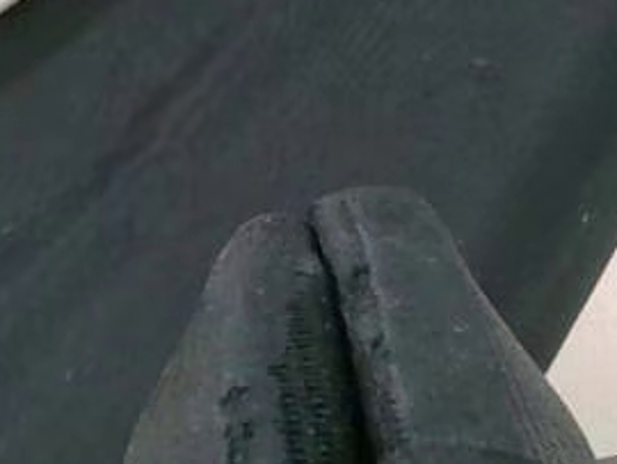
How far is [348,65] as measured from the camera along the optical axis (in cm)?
28.2

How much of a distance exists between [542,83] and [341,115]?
0.220ft

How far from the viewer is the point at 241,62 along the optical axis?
27.5 cm

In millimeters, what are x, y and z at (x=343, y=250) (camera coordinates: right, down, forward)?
(3, 2, 84)

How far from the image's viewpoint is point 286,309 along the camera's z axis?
7.6 cm

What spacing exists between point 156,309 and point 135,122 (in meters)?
0.056

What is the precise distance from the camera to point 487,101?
0.931 ft

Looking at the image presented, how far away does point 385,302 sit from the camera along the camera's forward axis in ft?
0.247

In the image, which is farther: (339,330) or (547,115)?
(547,115)

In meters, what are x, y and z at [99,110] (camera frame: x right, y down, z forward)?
(-0.059, -0.034, 0.259)

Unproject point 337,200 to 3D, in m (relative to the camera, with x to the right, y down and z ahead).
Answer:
(0.003, -0.003, 0.093)

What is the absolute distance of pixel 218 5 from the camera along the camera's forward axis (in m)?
0.283

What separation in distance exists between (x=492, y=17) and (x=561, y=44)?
0.024 m

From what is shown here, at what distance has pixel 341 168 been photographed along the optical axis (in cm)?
26.5

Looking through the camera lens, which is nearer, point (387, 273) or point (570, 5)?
point (387, 273)

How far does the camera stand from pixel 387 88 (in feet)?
0.918

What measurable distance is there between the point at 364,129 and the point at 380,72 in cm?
2.2

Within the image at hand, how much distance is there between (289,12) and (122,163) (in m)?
0.075

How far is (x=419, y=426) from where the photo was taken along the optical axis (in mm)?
65

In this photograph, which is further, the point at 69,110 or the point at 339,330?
the point at 69,110
